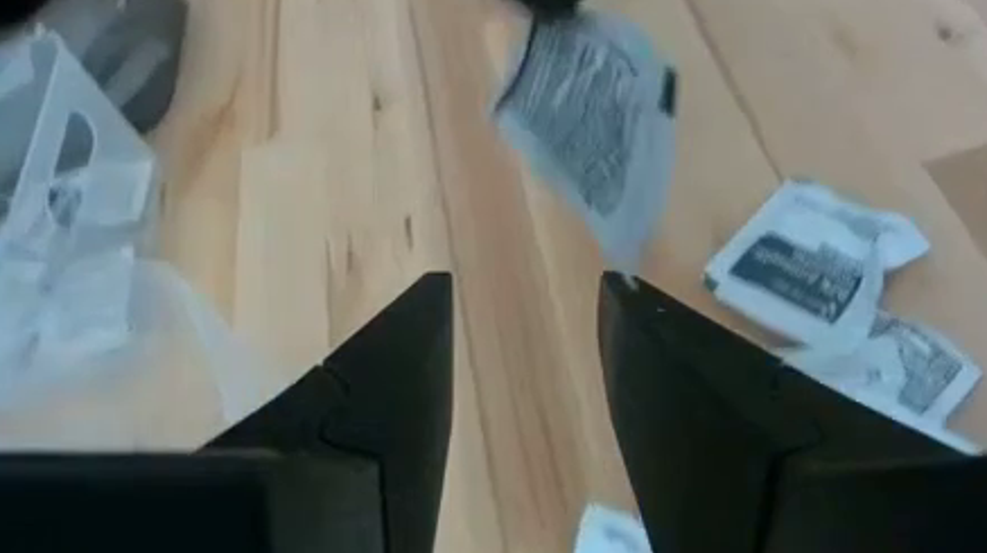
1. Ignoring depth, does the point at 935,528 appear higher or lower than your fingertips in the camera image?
lower
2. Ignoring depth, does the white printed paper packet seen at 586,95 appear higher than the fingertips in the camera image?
yes
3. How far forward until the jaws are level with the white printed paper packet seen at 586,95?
approximately 0.8 cm
